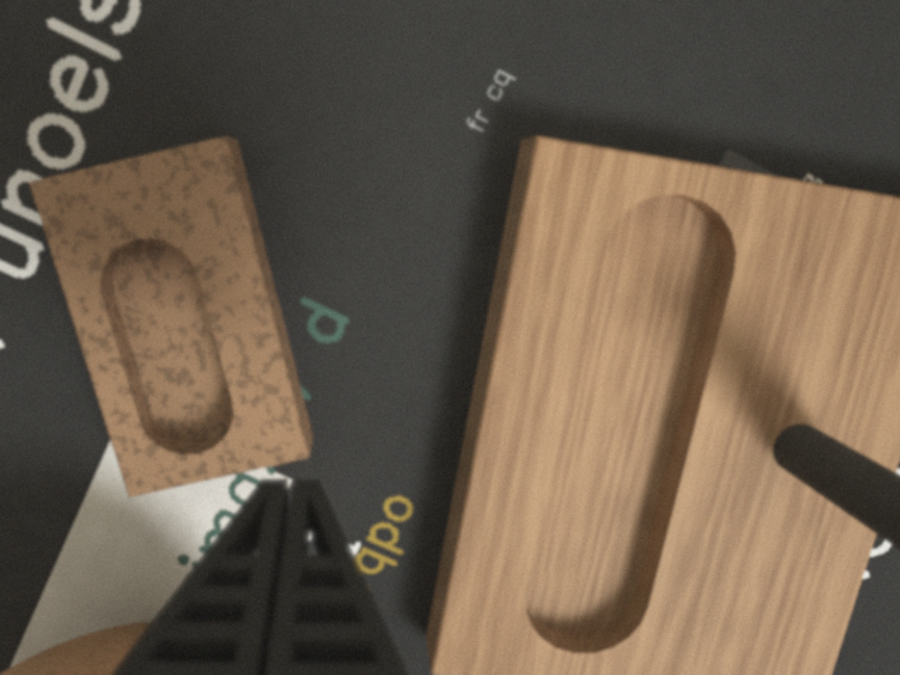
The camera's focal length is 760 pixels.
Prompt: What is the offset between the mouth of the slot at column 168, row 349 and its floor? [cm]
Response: 0.8

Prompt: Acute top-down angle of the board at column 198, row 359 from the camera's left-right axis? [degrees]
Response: 78

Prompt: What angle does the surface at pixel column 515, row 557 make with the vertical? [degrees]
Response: 90

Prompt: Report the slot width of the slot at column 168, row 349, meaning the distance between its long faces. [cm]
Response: 2.0

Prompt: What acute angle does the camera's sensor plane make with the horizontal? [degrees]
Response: 14

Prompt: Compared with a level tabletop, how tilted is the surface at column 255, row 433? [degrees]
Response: 0

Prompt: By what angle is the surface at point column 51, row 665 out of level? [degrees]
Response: 78

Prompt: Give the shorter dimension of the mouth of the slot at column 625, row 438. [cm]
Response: 2.8

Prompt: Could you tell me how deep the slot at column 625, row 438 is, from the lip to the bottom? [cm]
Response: 0.8

